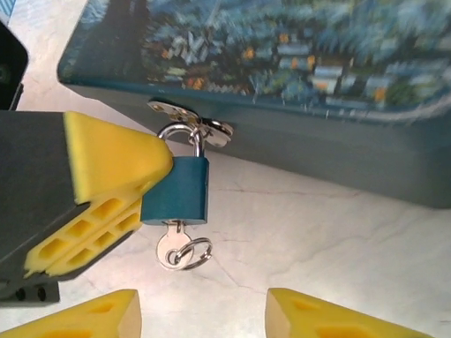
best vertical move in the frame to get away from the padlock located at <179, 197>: down
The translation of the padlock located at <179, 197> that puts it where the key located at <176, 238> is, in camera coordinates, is 0.1 cm to the left, 1.5 cm down and 0.2 cm forward.
